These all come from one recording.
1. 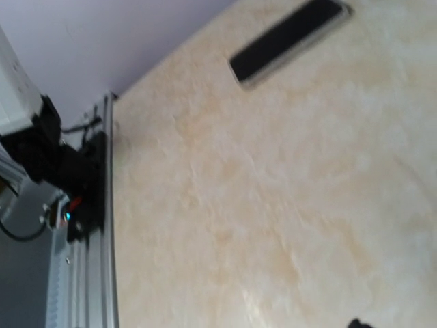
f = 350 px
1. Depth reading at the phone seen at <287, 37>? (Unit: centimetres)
38.5
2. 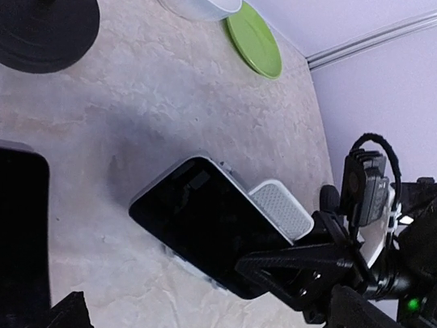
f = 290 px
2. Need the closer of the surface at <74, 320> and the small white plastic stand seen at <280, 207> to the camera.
surface at <74, 320>
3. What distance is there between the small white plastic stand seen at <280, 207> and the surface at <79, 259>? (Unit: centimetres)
14.4
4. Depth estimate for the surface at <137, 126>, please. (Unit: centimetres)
23.5
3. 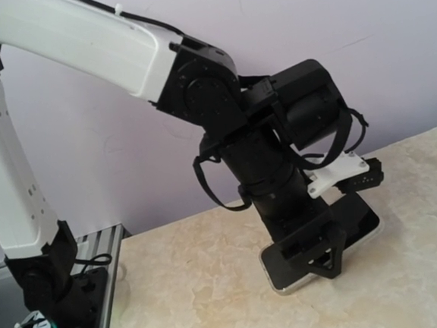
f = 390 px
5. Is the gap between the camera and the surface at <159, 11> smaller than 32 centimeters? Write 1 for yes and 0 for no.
0
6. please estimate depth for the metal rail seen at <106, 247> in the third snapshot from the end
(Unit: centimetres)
40.2
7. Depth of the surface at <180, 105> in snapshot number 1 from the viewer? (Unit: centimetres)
47.0
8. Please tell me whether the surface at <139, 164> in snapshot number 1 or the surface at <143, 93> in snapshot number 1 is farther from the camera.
surface at <143, 93> in snapshot number 1
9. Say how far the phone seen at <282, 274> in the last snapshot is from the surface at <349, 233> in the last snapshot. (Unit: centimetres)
9.6
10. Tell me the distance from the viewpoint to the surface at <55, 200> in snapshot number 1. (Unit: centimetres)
55.3
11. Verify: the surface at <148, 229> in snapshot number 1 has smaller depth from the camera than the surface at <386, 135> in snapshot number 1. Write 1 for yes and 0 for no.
0
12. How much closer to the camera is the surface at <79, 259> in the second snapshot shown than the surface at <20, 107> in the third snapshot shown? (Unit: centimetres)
40.6
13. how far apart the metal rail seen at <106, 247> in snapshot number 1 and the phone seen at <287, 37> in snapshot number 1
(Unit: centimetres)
32.7
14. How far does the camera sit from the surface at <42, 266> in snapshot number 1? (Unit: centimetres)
46.9
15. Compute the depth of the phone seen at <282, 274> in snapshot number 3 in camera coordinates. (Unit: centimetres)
44.8
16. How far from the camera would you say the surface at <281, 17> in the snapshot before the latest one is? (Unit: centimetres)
57.6
